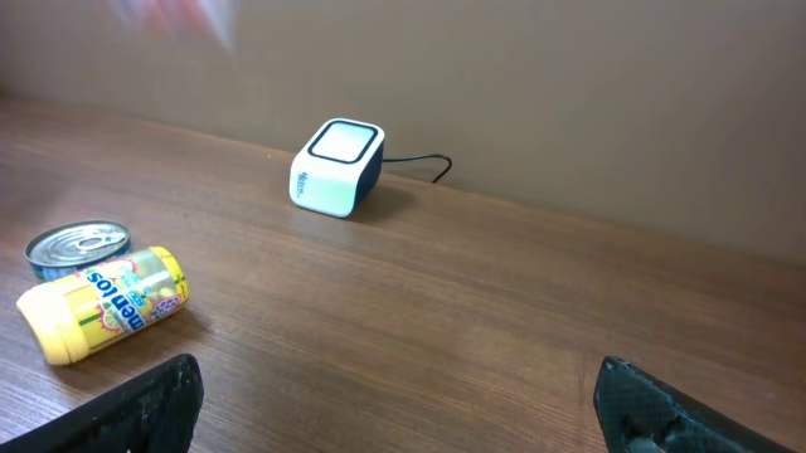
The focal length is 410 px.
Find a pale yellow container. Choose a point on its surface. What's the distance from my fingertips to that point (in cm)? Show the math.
Where the fingertips would meet: at (398, 375), depth: about 9.5 cm
Pale yellow container: at (91, 307), depth: about 27.3 cm
Forward = object depth - fingertip depth = 27.3 - 9.5 = 17.8 cm
Right of the fingertips: about -20.7 cm
Down from the fingertips: about 2.1 cm
Straight-line distance = sqrt(forward^2 + right^2 + down^2) = sqrt(17.8^2 + (-20.7)^2 + 2.1^2) = 27.4 cm
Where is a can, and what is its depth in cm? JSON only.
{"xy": [79, 244], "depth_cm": 35.4}
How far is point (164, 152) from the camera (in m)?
0.627
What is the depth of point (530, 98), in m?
0.546
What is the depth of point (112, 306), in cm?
28.1
